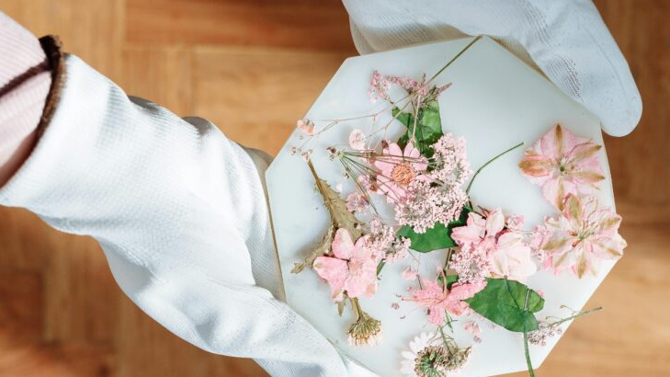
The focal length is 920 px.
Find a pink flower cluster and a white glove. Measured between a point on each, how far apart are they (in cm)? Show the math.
Pink flower cluster: at (573, 205), depth ≈ 36.4 cm
White glove: at (183, 233), depth ≈ 33.5 cm
Offset in the image plane ≈ 14.8 cm
Depth offset = 36.4 - 33.5 = 2.9 cm
Total distance = √(offset in the image plane² + depth offset²) = √(14.8² + 2.9²) = 15.1 cm
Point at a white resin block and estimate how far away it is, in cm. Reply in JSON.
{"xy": [487, 131], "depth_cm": 36.9}
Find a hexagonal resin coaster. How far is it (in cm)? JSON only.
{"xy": [427, 181], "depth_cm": 35.9}
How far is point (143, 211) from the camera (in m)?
0.33
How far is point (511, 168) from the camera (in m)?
0.37
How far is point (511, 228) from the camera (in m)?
0.37
